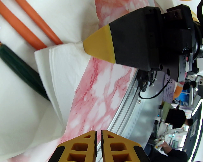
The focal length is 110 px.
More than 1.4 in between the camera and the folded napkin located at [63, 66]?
Yes.
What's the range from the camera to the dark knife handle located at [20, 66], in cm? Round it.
6 cm.
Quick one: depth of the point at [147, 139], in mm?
535 mm.
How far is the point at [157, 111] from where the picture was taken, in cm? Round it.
58 cm.
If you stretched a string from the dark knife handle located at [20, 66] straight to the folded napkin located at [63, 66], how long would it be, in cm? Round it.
4 cm.
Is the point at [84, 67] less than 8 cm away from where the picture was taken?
No.
